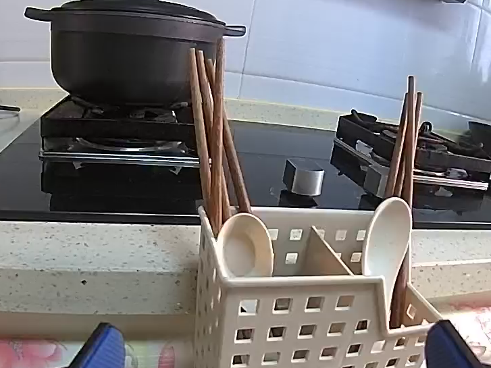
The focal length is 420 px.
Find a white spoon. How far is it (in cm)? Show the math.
Location: (244, 249)
Endpoints: (217, 245), (271, 245)
Size in the image = 271 - 217 = 54 px
Actual size ≈ 3.1 cm
Depth = focal length · actual size / size in the image = 420 · 3.1 / 54 = 24.1 cm
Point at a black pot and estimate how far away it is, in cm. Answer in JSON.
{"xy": [117, 51], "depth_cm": 40.6}
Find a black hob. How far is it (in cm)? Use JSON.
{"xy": [19, 185], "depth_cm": 34.7}
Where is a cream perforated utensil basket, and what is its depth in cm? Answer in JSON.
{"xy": [297, 358], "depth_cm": 22.3}
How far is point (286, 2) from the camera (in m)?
0.788
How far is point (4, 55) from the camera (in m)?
0.656
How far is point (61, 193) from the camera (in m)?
0.351
